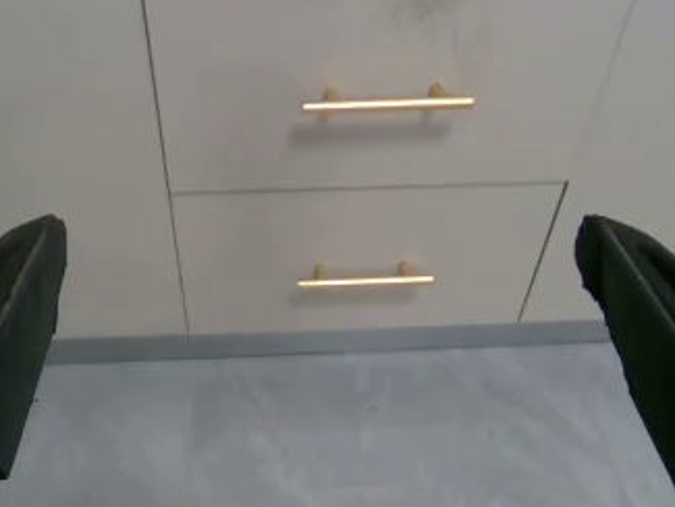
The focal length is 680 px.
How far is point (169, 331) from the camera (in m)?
0.873
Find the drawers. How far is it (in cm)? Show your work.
Position in the image: (387, 73)
Edge pixels: (157, 81), (602, 68)
Size in the image = sqrt((602 - 157)^2 + (81 - 68)^2) = 445 px
Actual size ≈ 42.4 cm
Depth = focal length * actual size / size in the image = 680 * 42.4 / 445 = 64.8 cm
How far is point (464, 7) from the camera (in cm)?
59.6
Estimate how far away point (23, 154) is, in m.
0.666
